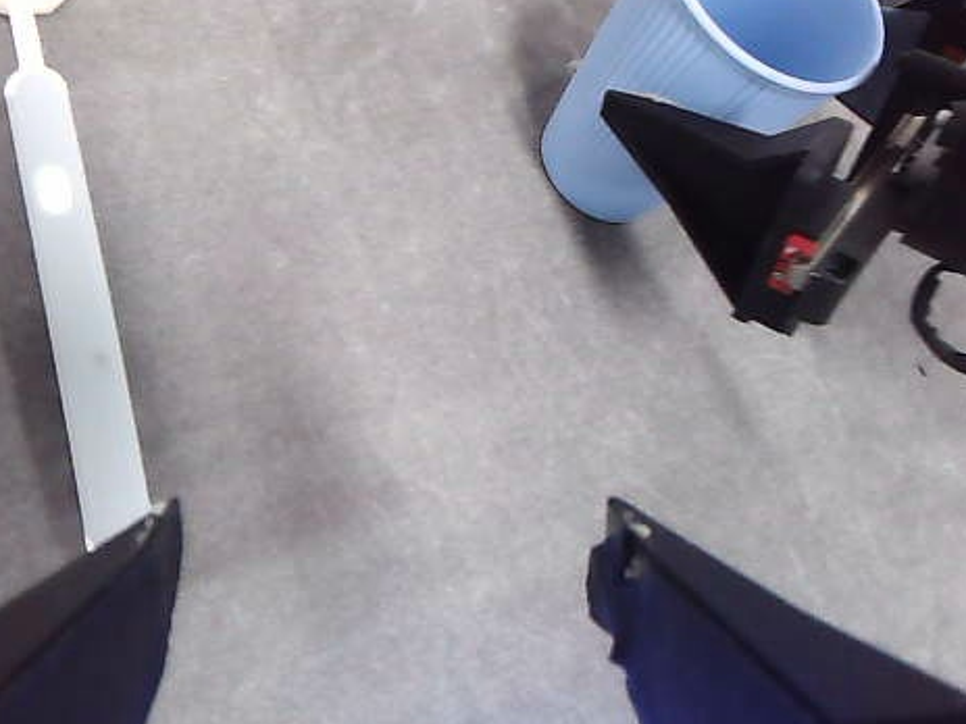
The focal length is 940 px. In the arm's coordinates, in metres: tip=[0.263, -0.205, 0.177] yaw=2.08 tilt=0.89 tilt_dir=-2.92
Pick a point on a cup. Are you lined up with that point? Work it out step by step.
Cup: at (744, 19)
Where the gripper would land if lowered vertically: (201, 713)
Gap right in the image ≈ 0.161 m
Gap up in the image ≈ 0.231 m
Image right, in the arm's axes = (cos(yaw), sin(yaw)) = (cos(2.08), sin(2.08)) = (-0.487, 0.873)
Image up, in the arm's axes = (-sin(yaw), cos(yaw)) = (-0.873, -0.487)
Move = gap right × image right + gap up × image up = 0.161 × (-0.487, 0.873) + 0.231 × (-0.873, -0.487) = (-0.280, 0.028) m
Target = tip + move = (0.263, -0.205) + (-0.280, 0.028) = (-0.017, -0.177) m
Distance to move = √((-0.280)² + 0.028²) = 0.281 m
Lined up (within 0.02 m)? 0.281 ≥ 0.02, so no
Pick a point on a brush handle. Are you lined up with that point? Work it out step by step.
Brush handle: at (107, 464)
Where the gripper would land if lowered vertically: (201, 713)
Gap right in the image ≈ -0.035 m
Gap up in the image ≈ 0.063 m
Image right, in the arm's axes = (cos(yaw), sin(yaw)) = (cos(2.08), sin(2.08)) = (-0.487, 0.873)
Image up, in the arm's axes = (-sin(yaw), cos(yaw)) = (-0.873, -0.487)
Move = gap right × image right + gap up × image up = -0.035 × (-0.487, 0.873) + 0.063 × (-0.873, -0.487) = (-0.038, -0.061) m
Target = tip + move = (0.263, -0.205) + (-0.038, -0.061) = (0.225, -0.266) m
Distance to move = √((-0.038)² + (-0.061)²) = 0.072 m
Lined up (within 0.02 m)? 0.072 ≥ 0.02, so no
